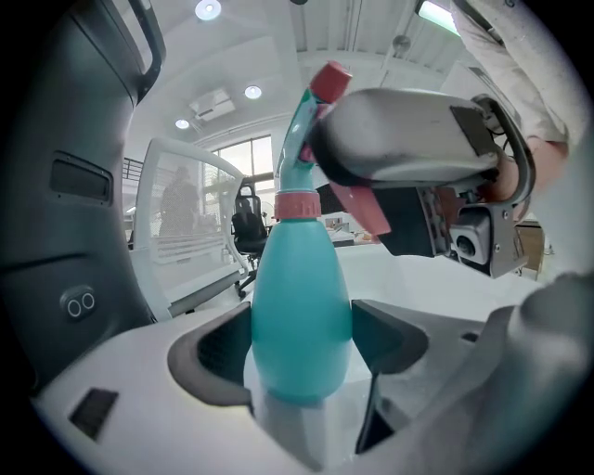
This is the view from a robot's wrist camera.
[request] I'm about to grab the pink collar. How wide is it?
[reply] Width-wise, the pink collar comes in at 0.019 m.
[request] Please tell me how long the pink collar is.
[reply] In real life, the pink collar is about 0.032 m long.
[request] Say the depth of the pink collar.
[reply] The z-distance from the camera to the pink collar is 0.095 m.
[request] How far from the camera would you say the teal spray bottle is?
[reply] The depth of the teal spray bottle is 0.081 m.
